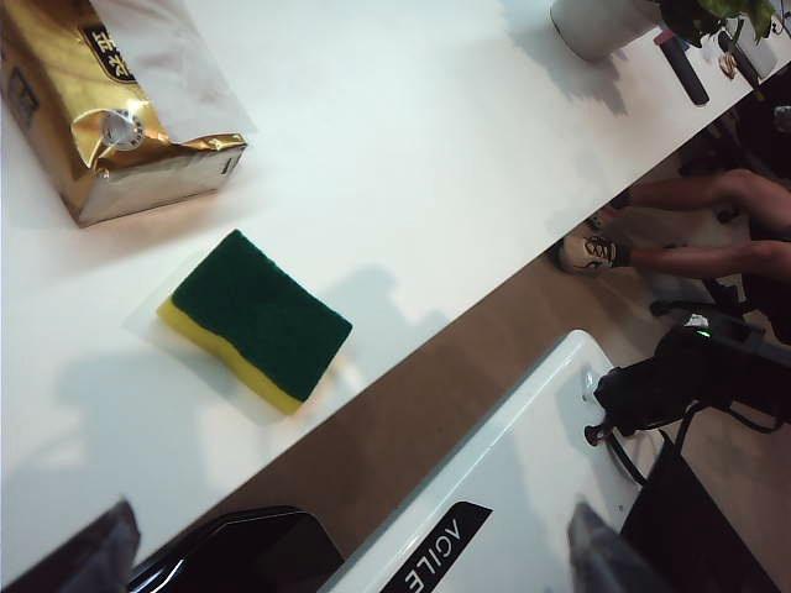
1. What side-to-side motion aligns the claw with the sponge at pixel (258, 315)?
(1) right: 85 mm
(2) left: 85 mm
2
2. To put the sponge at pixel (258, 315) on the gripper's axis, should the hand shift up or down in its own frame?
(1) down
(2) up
1
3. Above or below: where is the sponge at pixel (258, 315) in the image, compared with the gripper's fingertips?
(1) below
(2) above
2
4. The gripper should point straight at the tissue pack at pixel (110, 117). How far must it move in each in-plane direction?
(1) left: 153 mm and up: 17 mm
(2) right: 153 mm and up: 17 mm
1
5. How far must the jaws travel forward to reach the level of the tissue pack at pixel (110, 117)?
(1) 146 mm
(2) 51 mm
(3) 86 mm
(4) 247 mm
4
